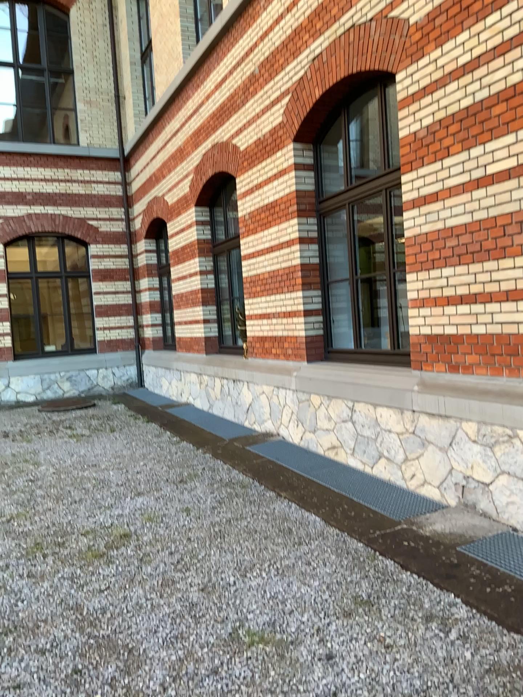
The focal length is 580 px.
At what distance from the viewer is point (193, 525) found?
4.18 metres

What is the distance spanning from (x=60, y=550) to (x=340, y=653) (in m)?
2.15

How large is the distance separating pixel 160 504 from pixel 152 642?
6.47ft

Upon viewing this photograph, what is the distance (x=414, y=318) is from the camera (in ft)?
15.2

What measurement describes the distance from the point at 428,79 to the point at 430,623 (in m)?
3.62

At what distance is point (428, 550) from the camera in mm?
3461

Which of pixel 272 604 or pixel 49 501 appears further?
pixel 49 501

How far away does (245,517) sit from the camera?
4.30 metres

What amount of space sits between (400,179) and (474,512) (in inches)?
99.6

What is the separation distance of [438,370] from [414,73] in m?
2.27

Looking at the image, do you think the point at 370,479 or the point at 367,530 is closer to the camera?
the point at 367,530

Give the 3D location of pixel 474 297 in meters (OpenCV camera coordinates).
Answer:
(1.47, -0.30, 3.98)

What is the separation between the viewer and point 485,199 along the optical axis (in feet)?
12.6

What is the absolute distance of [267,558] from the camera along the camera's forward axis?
3.56 m

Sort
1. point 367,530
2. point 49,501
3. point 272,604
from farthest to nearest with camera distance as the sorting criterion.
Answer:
point 49,501, point 367,530, point 272,604

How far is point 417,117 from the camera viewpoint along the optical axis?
4.36m

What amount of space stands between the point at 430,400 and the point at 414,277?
97cm

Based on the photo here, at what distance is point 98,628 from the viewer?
289 centimetres

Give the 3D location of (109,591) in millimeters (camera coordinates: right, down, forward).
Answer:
(-859, 1419, 3271)

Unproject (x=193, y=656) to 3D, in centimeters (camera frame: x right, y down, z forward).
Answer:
(-30, 142, 260)

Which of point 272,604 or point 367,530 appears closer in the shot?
point 272,604

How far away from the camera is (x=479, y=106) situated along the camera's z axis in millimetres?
3803

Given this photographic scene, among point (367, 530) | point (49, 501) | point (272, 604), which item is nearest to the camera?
point (272, 604)
